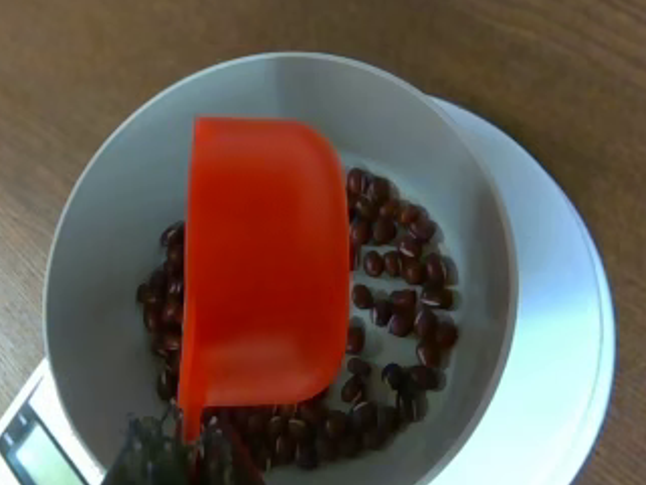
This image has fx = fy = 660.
Query: distance from camera to the bowl at (475, 195)?
Result: 0.161 meters
Query: Distance between the scoop at (261, 265) and the bowl at (475, 195) please
Result: 0.078 meters
Query: Estimate the camera's range to the beans at (384, 308).
Result: 0.191 meters
Query: Does pixel (420, 65) lie farther from the camera than the scoop at (261, 265)? (Y/N)
Result: Y
Query: the depth at pixel (378, 164)?
Result: 0.196 meters
Query: From the camera, how far is pixel (279, 314)?
Result: 0.098 meters
Query: which one is more distant pixel (334, 87) or pixel (184, 213)
Result: pixel (184, 213)
